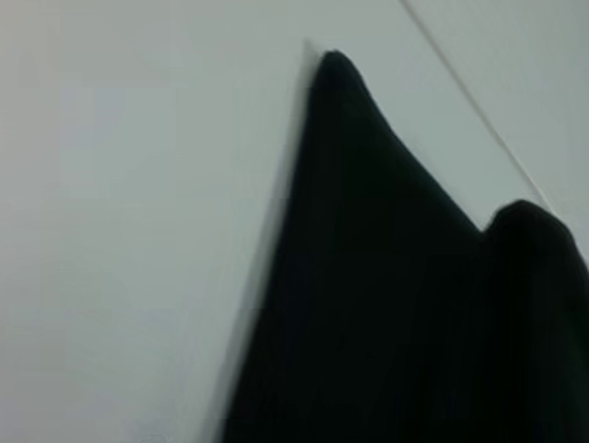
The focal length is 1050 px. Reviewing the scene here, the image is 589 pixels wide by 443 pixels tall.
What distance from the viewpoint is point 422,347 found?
0.267 meters

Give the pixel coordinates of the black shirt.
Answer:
(469, 438)

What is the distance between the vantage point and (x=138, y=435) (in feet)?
0.594

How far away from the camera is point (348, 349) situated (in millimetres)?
244

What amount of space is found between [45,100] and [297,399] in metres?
0.082

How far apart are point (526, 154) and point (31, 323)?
265 millimetres

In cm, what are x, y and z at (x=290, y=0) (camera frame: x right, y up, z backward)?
(-0.1, 5.9, -28.8)

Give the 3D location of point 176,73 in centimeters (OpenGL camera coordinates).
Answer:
(-2.6, 3.2, -23.1)

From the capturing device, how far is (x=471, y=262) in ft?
1.007

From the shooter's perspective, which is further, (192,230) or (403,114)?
(403,114)

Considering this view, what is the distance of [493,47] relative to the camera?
1.345 ft

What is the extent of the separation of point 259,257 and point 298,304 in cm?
1.5

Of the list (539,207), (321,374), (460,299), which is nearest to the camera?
(321,374)

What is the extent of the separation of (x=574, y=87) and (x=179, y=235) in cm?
31.3

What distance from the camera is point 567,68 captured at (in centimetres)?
48.2

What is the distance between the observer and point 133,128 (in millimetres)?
212

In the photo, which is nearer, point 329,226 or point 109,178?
point 109,178

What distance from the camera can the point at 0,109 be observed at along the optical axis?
0.602ft
